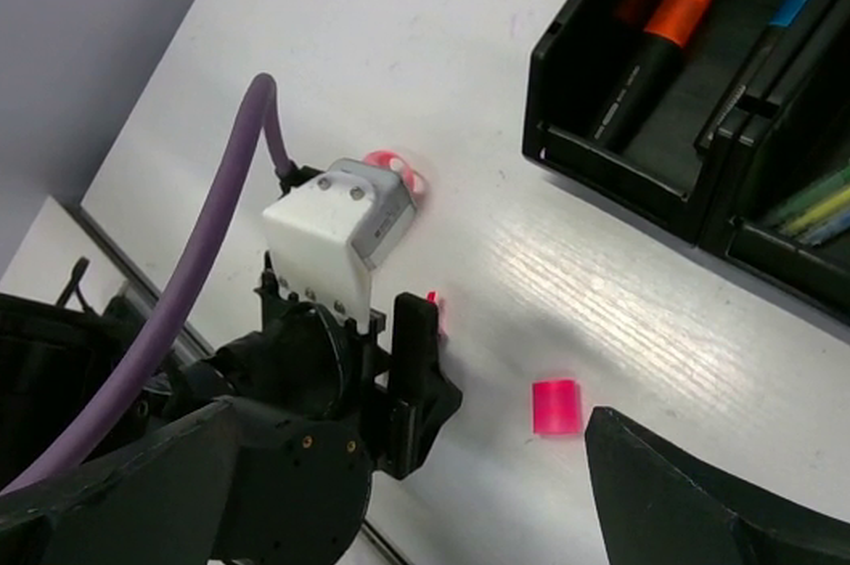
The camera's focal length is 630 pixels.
Please say if the pink cap located at (556, 397) is on the left or right of the tool. Answer in a sentence.
Answer:
I'd say right.
For the next grasp on the orange cap located at (674, 23), shift left or shift right? Tell me briefly.
Answer:
Right for the orange cap located at (674, 23).
Give the horizontal offset in the image from the fingertips to the orange-capped highlighter located at (656, 63). Measure in mm. Tell me briefly.
Answer:
Best guess: 134 millimeters right.
how far in front of the tool tip is the orange-capped highlighter located at (656, 63), along the approach
Measure in mm. Tell me briefly.
Answer:
278 millimeters from the fingertips.
how far forward along the gripper's axis is the pink cap located at (556, 397) relative to the finger tips
Measure in mm. Tell me briefly.
Answer:
Roughly 128 millimeters.
